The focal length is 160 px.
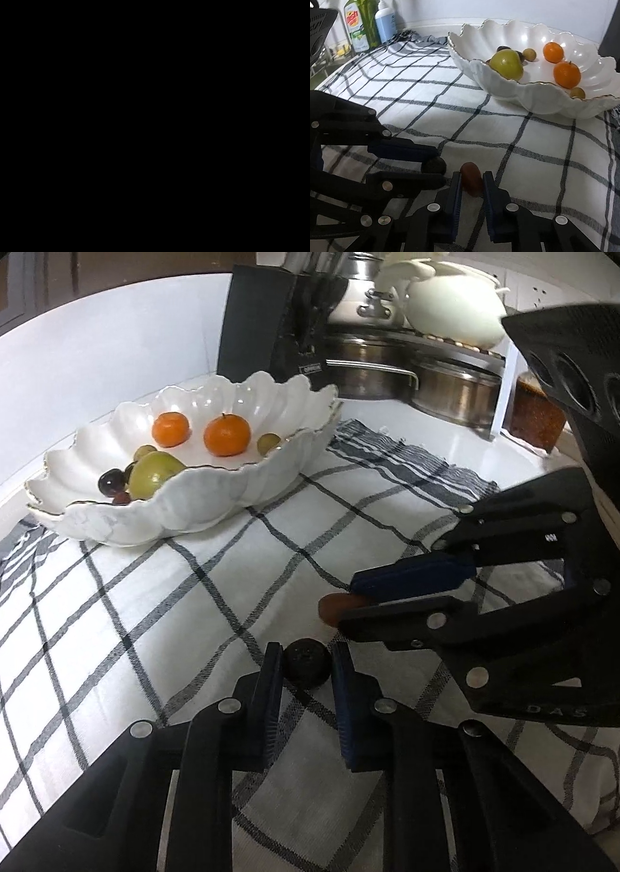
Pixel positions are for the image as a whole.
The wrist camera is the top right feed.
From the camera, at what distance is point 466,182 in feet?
0.397

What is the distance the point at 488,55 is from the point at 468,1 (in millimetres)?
211

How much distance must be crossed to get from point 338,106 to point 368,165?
73mm

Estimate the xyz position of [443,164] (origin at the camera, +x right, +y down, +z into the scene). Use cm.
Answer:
(-1.8, 3.1, 13.1)

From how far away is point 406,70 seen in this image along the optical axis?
11.78 inches

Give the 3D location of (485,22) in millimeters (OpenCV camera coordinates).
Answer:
(38, -210, 281)

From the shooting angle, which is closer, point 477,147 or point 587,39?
point 477,147

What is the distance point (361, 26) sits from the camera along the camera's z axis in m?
0.367

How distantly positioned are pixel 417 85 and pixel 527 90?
0.183 m

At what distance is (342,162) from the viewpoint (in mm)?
155

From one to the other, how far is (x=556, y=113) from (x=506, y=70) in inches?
3.42

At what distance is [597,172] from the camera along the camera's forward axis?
0.125 meters

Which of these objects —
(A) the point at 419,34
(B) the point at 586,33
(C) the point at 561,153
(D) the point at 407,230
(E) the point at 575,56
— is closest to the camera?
(D) the point at 407,230

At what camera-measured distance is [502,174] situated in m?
0.139

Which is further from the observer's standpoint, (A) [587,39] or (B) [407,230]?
(A) [587,39]

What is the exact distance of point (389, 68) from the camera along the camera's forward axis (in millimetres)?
320

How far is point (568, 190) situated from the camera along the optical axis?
0.119 metres
